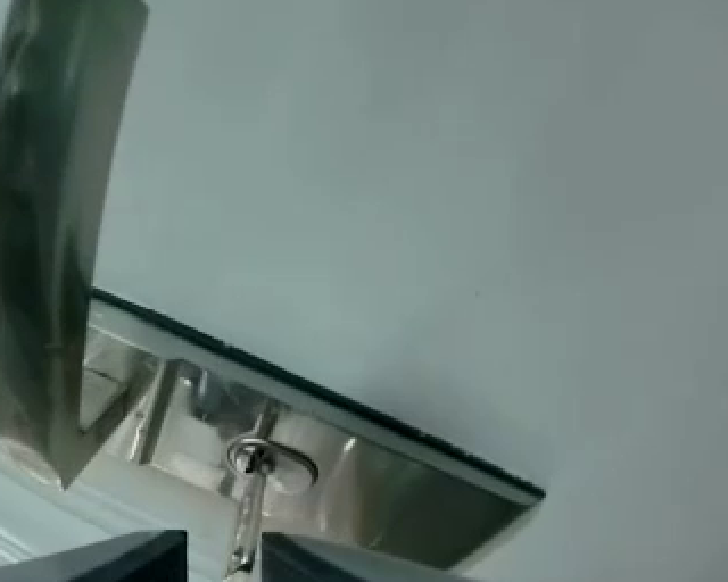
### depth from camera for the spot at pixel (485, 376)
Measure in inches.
5

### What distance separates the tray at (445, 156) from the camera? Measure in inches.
Can't see any tray.

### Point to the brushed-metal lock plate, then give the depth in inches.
(403, 487), 5 inches

